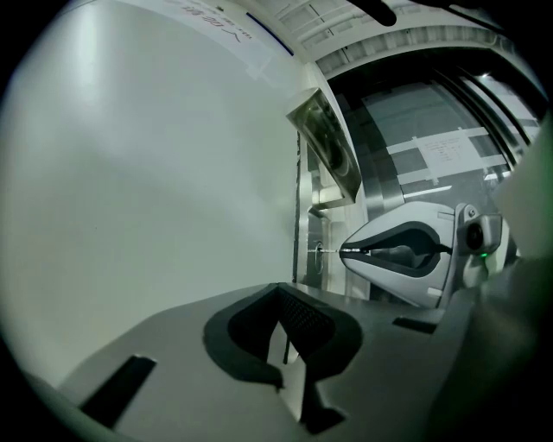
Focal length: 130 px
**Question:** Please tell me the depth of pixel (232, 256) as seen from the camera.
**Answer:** 8.4cm

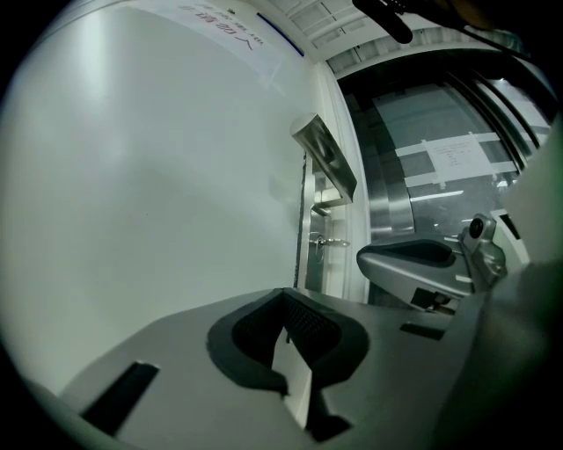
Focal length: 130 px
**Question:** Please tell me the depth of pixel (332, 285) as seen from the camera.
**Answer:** 20.1cm

